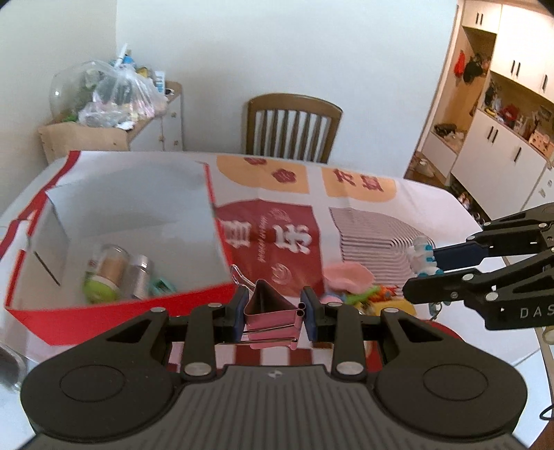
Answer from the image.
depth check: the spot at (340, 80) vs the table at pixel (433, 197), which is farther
spot at (340, 80)
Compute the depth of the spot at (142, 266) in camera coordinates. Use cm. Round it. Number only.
30
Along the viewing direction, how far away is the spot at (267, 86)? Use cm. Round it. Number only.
105
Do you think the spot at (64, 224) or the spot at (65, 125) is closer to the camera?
spot at (64, 224)
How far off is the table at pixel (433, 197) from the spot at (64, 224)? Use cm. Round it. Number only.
85
